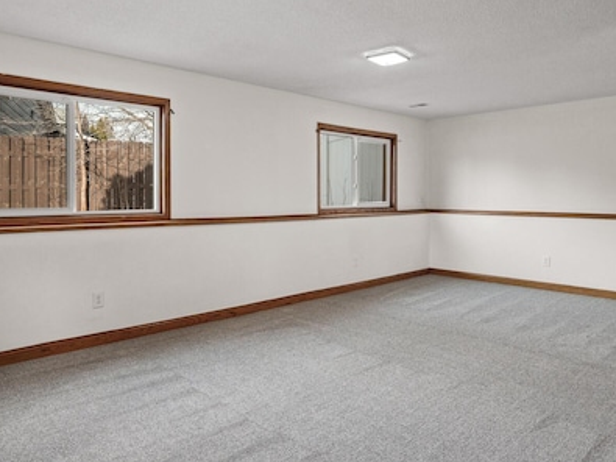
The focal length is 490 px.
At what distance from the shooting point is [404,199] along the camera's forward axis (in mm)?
6956

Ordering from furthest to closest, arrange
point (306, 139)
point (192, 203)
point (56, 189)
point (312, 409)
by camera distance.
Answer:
point (306, 139) → point (192, 203) → point (56, 189) → point (312, 409)

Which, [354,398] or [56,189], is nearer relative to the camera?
[354,398]

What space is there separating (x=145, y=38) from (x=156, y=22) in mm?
355

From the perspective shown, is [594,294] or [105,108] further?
[594,294]

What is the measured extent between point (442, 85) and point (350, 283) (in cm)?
249

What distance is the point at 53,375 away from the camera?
10.5ft

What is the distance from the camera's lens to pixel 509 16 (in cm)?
304

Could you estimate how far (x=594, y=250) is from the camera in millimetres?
5747

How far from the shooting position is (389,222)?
6452 millimetres

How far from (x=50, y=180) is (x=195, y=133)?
1305mm

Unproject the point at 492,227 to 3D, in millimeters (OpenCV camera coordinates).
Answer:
(2415, -65, 6570)

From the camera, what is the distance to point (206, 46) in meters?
3.60

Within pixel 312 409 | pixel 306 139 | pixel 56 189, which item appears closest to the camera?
pixel 312 409

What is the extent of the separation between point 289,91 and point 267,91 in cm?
29

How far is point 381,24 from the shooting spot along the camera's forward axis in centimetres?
317

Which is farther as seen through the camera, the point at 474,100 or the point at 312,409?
the point at 474,100

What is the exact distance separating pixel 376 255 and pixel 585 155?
2707 millimetres

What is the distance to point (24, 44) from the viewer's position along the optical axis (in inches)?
132

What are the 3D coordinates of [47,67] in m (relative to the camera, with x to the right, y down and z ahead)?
(-1.92, -1.20, 3.49)

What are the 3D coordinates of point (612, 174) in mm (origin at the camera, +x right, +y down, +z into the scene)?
(3433, -656, 5638)

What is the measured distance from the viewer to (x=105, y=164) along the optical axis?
4004 millimetres

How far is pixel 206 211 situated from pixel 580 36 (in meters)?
3.31
